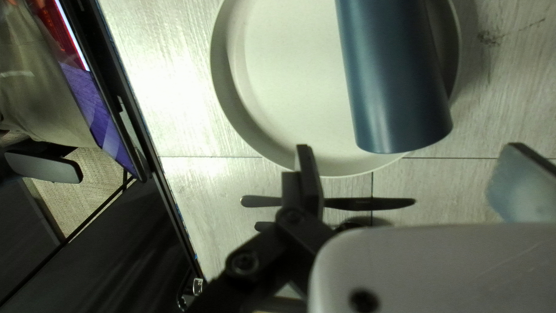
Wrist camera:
<question>Taking depth into account, what's the distance between the cup near x=394, y=75 and the surface at x=220, y=119?</question>
<answer>9.0in.</answer>
<question>how far apart the surface at x=189, y=203 and the plate near x=290, y=70</question>
<answer>11.2in.</answer>
<question>I'd like to know the distance between the surface at x=51, y=18 and the surface at x=23, y=171.</question>
<answer>29.4in.</answer>
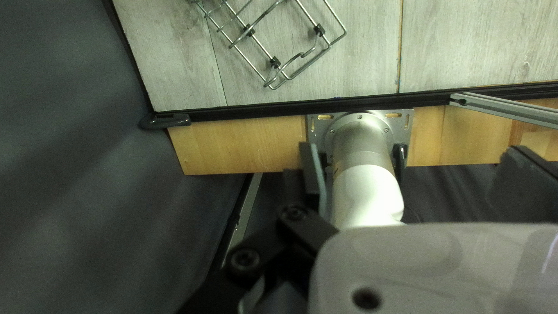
<question>Taking depth into account, what's the distance between the rack near x=276, y=61 and the surface at x=308, y=240?</question>
<answer>18.9in.</answer>
<question>how far apart the surface at x=324, y=156 and the surface at x=196, y=77</question>
<answer>11.2in.</answer>
<question>I'd like to know the distance between the surface at x=423, y=260 and the surface at x=477, y=63.</question>
<answer>21.1in.</answer>
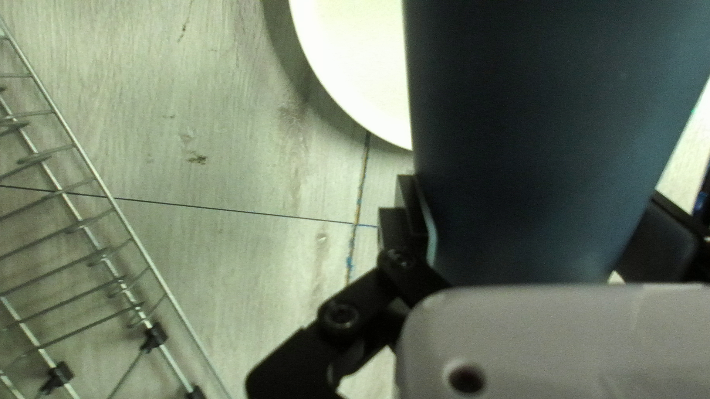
<question>Taking depth into account, what's the distance between the surface at x=540, y=97 and the cup near x=548, y=133?</question>
<answer>0.4in.</answer>
<question>how far apart the surface at x=673, y=117 and the surface at x=373, y=283</question>
<answer>3.1in.</answer>
<question>I'd like to know the distance between the surface at x=110, y=220 and the surface at x=488, y=286.</question>
<answer>12.0in.</answer>
